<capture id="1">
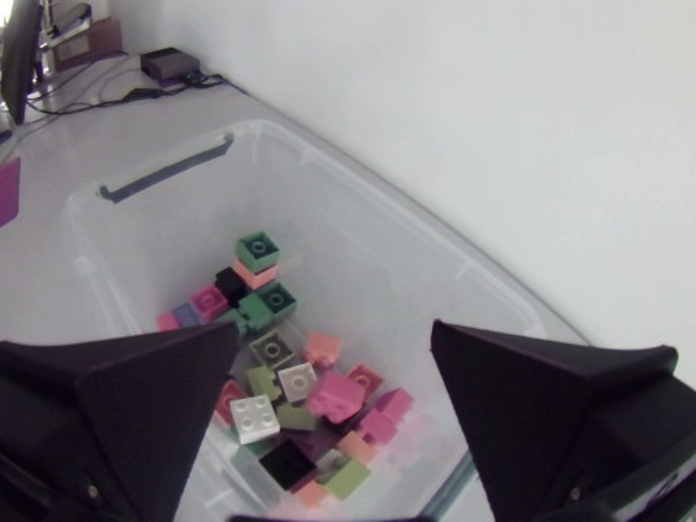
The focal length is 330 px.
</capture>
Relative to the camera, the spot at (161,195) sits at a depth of 9.2 inches.
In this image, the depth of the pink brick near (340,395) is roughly 8.4 inches.
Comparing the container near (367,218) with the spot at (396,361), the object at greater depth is the spot at (396,361).
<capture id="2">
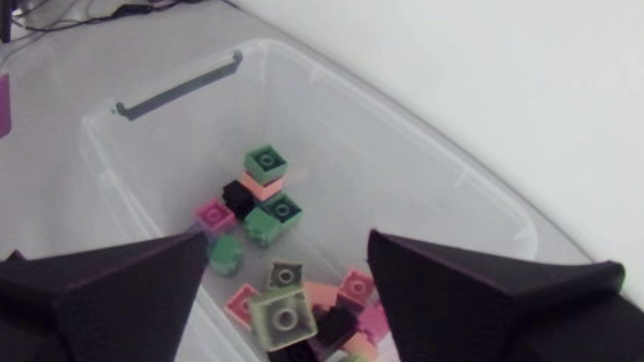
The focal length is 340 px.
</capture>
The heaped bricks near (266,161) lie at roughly 13.6 inches from the camera.
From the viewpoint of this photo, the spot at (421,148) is 9.0 inches away.
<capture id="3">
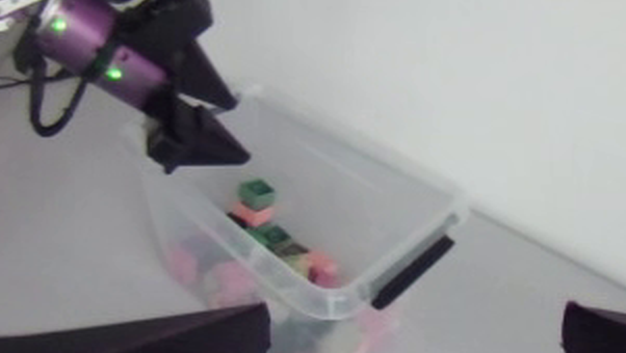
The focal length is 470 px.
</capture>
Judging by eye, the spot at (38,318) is 17.1 inches from the camera.
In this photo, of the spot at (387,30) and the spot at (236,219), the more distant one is the spot at (387,30).
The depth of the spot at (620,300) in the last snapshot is 20.8 inches.
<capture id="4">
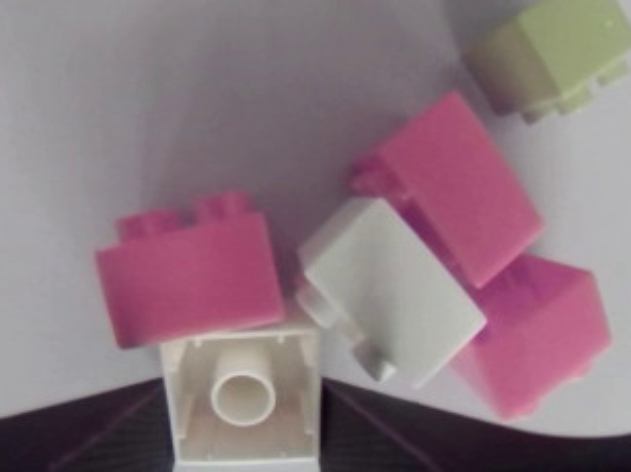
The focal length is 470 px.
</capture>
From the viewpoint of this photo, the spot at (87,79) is 4.1 inches away.
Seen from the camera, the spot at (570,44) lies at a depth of 3.2 inches.
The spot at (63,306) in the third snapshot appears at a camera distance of 17.9 inches.
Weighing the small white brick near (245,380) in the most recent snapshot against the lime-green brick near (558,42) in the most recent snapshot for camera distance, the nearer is the lime-green brick.
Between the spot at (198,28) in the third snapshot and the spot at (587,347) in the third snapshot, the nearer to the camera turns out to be the spot at (587,347) in the third snapshot.
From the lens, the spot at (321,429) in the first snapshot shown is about 9.8 inches away.
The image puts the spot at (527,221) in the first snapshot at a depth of 16.1 inches.
